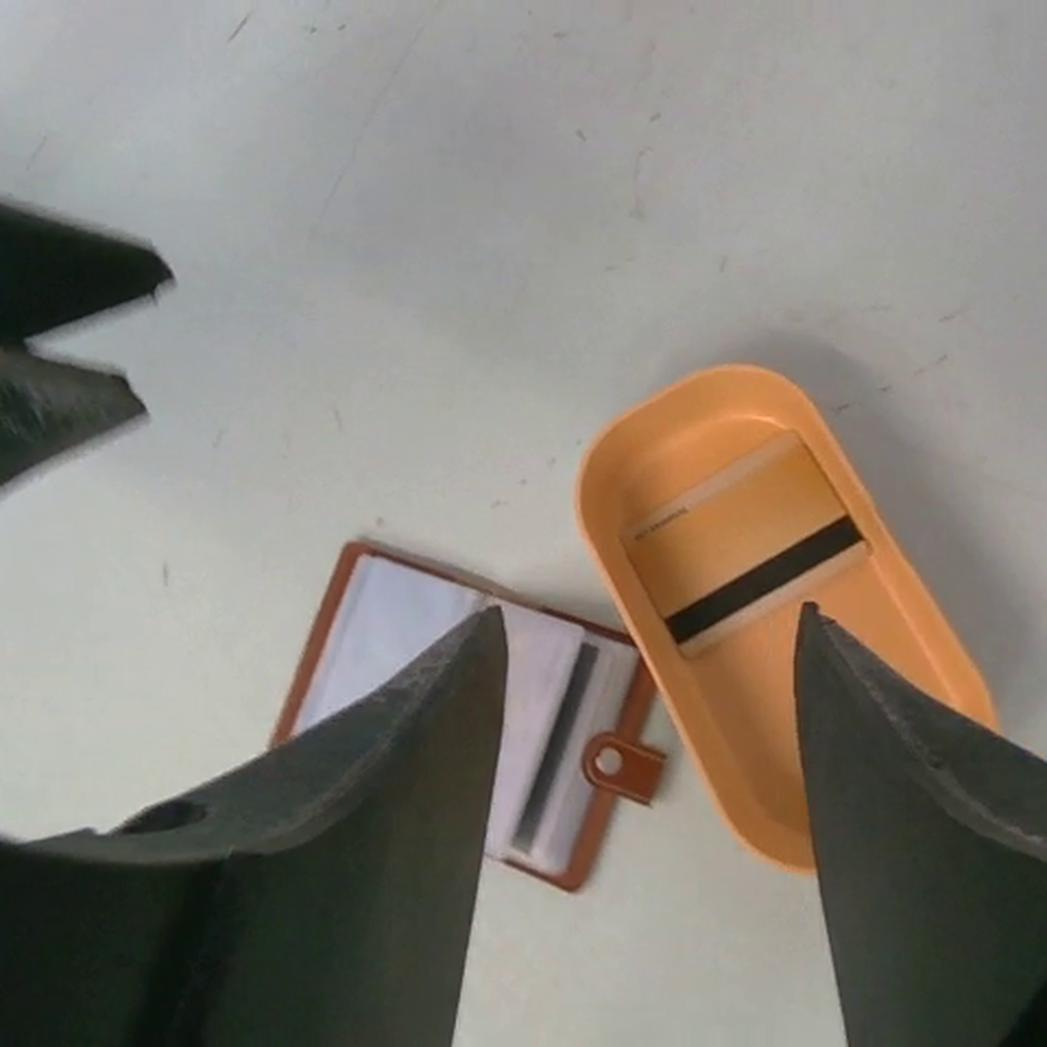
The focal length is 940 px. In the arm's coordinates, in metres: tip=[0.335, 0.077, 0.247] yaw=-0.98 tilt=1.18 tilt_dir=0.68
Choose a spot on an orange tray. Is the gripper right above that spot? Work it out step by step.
Orange tray: pixel (716, 478)
Spot straight below the gripper: (784, 724)
Offset right in the picture: about -0.024 m
Offset up in the picture: about 0.101 m
Picture right, in the arm's axes = (cos(yaw), sin(yaw)) = (cos(-0.98), sin(-0.98)) = (0.557, -0.830)
Picture up, in the arm's axes = (-sin(yaw), cos(yaw)) = (0.830, 0.557)
Move = offset right * picture right + offset up * picture up = -0.024 * (0.557, -0.830) + 0.101 * (0.830, 0.557) = (0.070, 0.076) m
New position = tip + move = (0.335, 0.077) + (0.070, 0.076) = (0.405, 0.153) m
Length of the move = sqrt(0.070^2 + 0.076^2) = 0.103 m
Lined up (within 0.02 m)? 0.103 >= 0.02, so no
